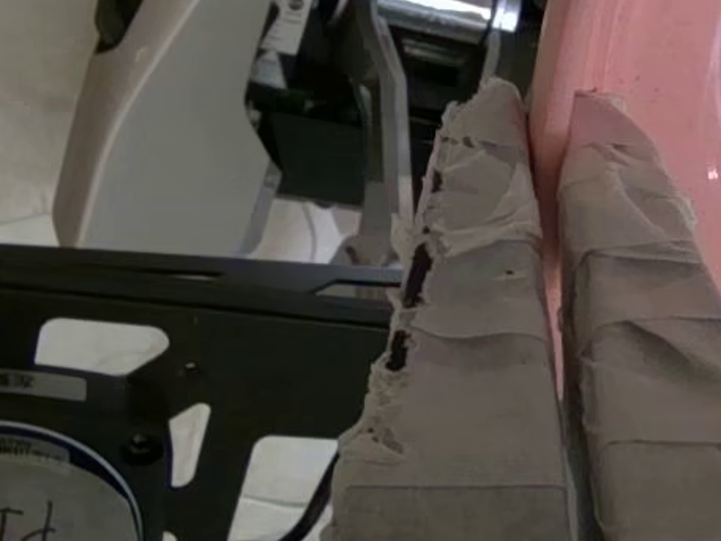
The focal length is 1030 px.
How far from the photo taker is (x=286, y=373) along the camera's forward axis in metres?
0.300

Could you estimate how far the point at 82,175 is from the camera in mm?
964

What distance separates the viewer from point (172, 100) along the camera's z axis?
913mm

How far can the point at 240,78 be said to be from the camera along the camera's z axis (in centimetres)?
91.5

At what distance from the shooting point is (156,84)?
899 millimetres

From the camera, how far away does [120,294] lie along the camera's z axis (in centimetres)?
28.2
